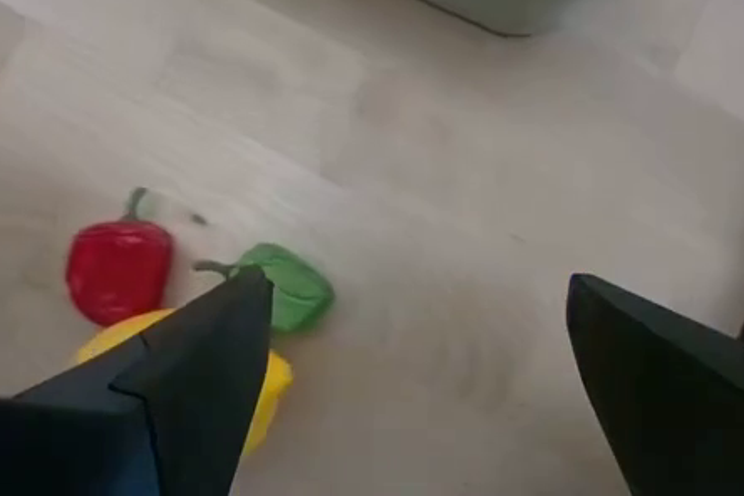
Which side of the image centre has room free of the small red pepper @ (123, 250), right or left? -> right
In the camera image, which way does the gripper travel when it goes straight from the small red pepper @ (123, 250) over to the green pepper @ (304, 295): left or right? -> right
